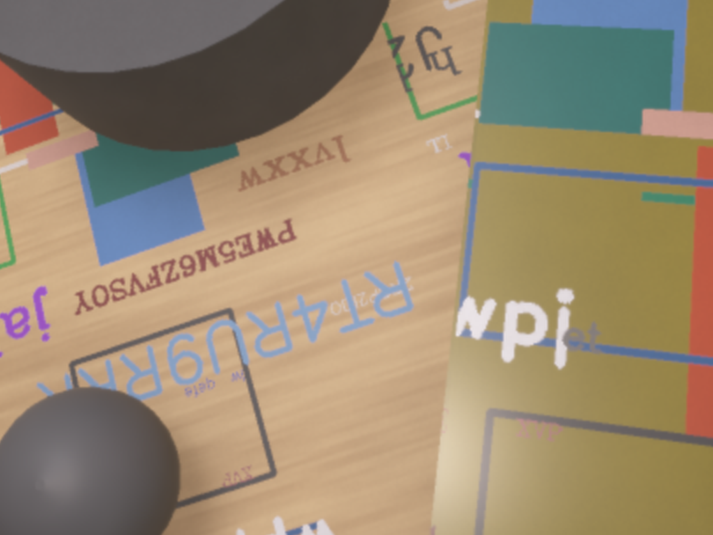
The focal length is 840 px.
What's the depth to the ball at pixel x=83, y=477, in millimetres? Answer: 162 mm, roughly.
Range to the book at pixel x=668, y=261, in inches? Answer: 7.0 in from the camera.
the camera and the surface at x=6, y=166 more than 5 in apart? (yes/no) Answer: Yes
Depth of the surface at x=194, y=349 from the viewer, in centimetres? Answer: 20.4 cm or so.
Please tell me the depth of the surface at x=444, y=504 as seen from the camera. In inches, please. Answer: 6.9 in or so.
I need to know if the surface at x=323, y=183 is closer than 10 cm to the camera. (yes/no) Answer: No
